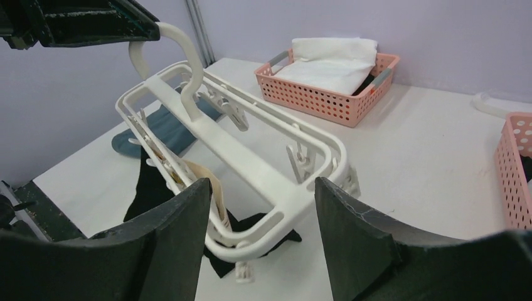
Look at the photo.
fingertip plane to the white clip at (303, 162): 78 mm
